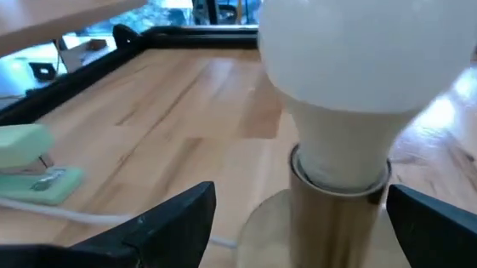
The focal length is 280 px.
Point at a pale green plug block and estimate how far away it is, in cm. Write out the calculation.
Pixel: (25, 140)
Edge pixels: (22, 125), (25, 165)
Span in pixels = √((25 - 22)² + (165 - 125)²) = 40 px
Real span ≈ 2.9 cm
Depth = focal length · real span / span in pixels = 280 · 2.9 / 40 = 20.3 cm
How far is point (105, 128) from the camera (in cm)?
31.7
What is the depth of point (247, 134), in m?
0.296
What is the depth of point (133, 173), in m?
0.245
